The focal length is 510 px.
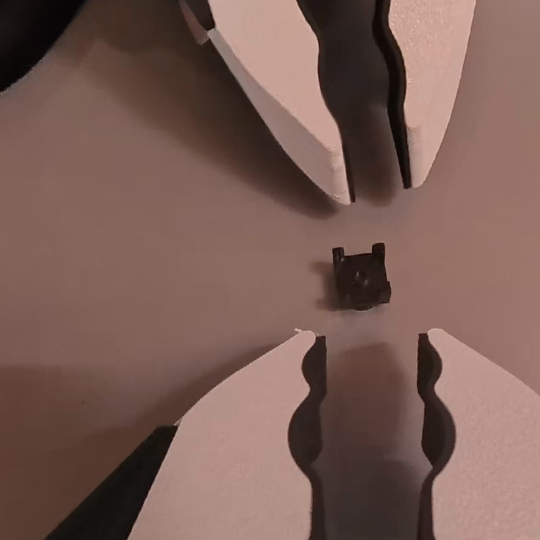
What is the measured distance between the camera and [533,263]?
0.526ft

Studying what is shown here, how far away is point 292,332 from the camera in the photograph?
0.539 feet

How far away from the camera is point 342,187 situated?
159 millimetres

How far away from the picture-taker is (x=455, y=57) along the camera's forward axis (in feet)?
0.47

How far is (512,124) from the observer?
18.1 centimetres

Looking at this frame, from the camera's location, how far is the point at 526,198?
0.557 ft

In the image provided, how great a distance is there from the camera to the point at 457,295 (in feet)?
0.53

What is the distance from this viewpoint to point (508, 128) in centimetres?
18.1

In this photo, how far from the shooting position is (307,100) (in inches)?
5.82
